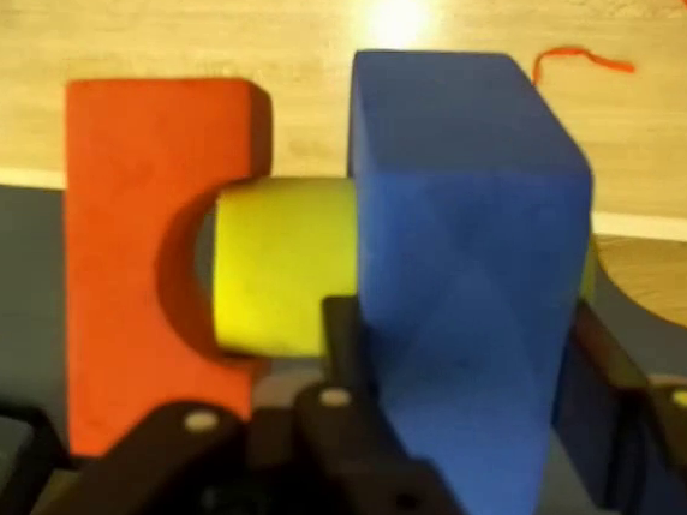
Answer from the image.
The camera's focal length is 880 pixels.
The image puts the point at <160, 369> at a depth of 17.4 cm.
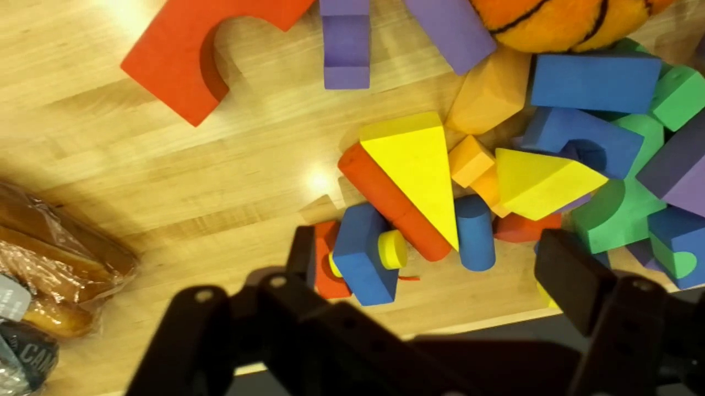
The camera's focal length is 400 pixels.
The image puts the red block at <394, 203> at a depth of 39.7 cm.
